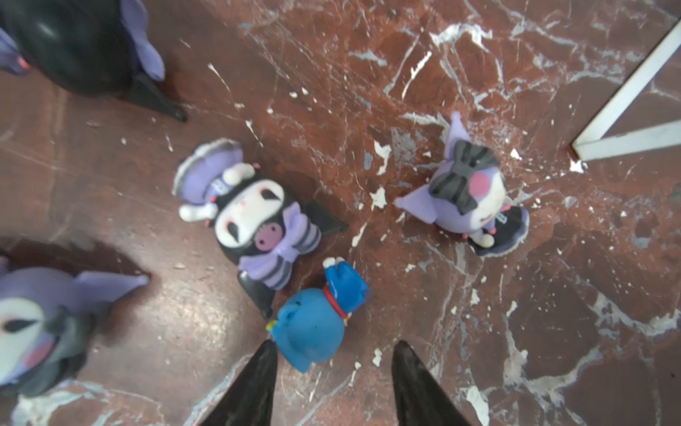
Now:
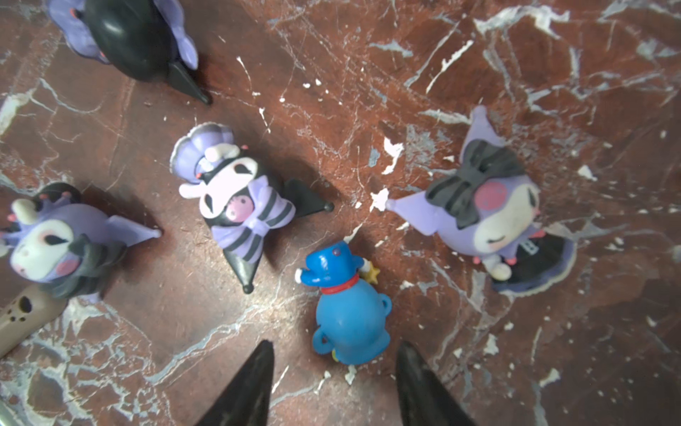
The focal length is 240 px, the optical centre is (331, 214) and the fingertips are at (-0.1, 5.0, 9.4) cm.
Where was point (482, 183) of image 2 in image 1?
[471, 175]
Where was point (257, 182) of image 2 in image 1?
[291, 210]
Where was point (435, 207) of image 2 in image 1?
[439, 199]
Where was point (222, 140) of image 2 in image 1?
[235, 159]
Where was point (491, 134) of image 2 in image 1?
[465, 133]
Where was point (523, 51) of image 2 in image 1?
[467, 61]
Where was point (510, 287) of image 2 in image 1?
[492, 251]
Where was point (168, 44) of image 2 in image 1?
[128, 52]
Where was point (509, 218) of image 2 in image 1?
[493, 200]
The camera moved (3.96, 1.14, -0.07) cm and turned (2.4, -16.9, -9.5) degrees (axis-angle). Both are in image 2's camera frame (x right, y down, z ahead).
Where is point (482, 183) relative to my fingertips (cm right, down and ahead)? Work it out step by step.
Same point in image 1: (471, 175)
Lens distortion: small
With the camera's turn undone = (471, 175) rotated by (-2.4, 16.9, 9.5) degrees = (594, 213)
Shift in x = 594 - 482 = 112 px
Pixels from centre = 594 - 331 = 263 px
Depth = (focal length * move right - pixels from centre * move ahead) / shift = (240 * 3.96 - 263 * (-0.07)) / 112 = (950.4 - (-18.41)) / 112 = 968.81 / 112 = 8.7 cm
Right of the camera = (x - centre x) * depth / focal length = (482 - 331) * 8.7 / 240 = 5.5 cm
Down from the camera = (y - centre y) * depth / focal length = (183 - 214) * 8.7 / 240 = -1.1 cm
Offset = (right, down, depth) - fingertips = (5.5, -1.1, 8.7) - (-0.1, 5.0, 9.4) = (5.6, -6.1, -0.7) cm
Would the fingertips close on that exact spot? no
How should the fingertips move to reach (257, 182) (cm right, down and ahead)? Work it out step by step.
Same point in image 1: (291, 210)
Lens distortion: small
With the camera's turn undone = (291, 210) rotated by (-2.4, 16.9, 9.5) degrees = (362, 219)
Shift in x = 362 - 257 = 105 px
Pixels from centre = 362 - 331 = 31 px
Depth = (focal length * move right - pixels from centre * move ahead) / shift = (240 * 3.96 - 31 * (-0.07)) / 105 = (950.4 - (-2.17)) / 105 = 952.57 / 105 = 9.1 cm
Right of the camera = (x - centre x) * depth / focal length = (257 - 331) * 9.1 / 240 = -2.8 cm
Down from the camera = (y - centre y) * depth / focal length = (182 - 214) * 9.1 / 240 = -1.2 cm
Offset = (right, down, depth) - fingertips = (-2.8, -1.2, 9.1) - (-0.1, 5.0, 9.4) = (-2.7, -6.2, -0.3) cm
Would the fingertips close on that exact spot? no
